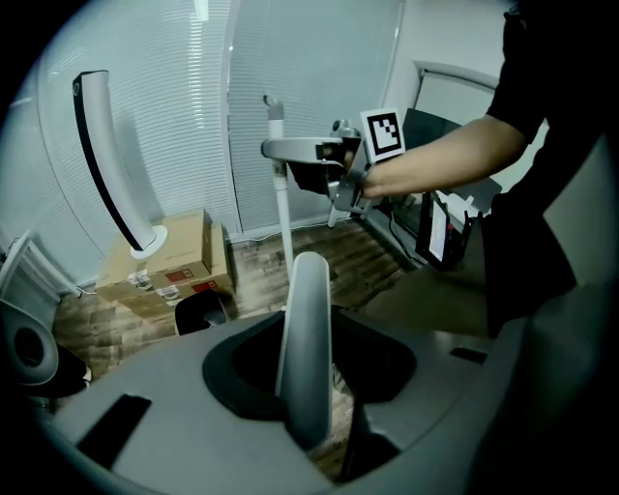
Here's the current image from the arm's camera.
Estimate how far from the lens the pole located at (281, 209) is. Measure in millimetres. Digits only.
240
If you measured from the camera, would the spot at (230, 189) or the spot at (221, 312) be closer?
spot at (221, 312)
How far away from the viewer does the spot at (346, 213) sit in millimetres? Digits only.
1552
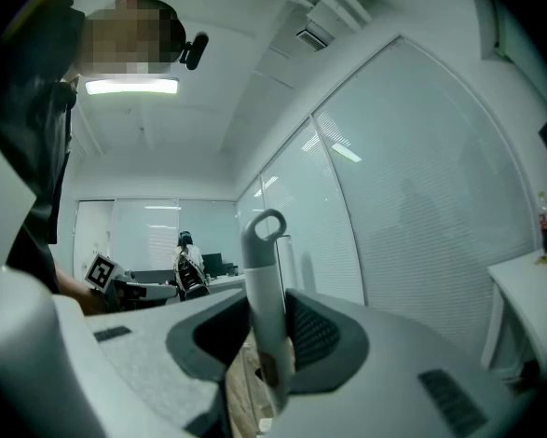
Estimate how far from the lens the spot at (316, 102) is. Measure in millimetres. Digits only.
1108
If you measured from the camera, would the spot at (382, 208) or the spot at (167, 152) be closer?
spot at (382, 208)
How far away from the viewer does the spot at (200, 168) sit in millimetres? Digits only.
2627
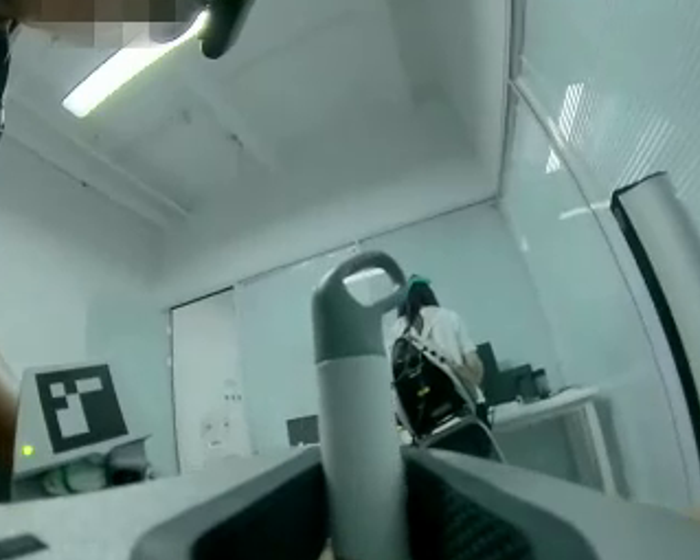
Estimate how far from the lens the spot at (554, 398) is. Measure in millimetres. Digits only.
1602
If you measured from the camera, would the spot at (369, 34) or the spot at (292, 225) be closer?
spot at (369, 34)
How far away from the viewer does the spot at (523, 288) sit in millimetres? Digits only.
2083
